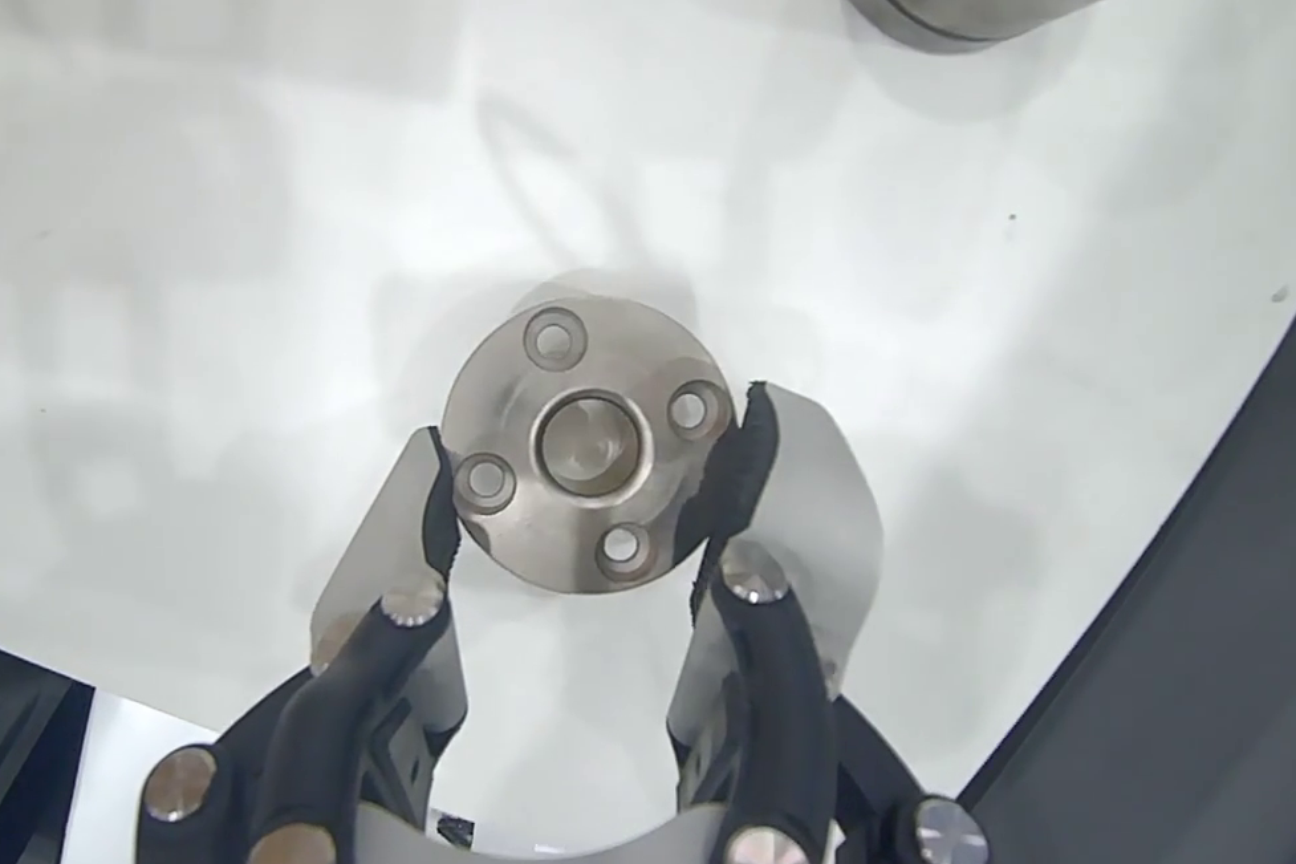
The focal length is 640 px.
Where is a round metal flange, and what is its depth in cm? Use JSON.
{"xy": [583, 425], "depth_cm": 10.8}
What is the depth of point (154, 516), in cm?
15.2
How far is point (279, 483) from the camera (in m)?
0.149
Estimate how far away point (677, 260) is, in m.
0.131
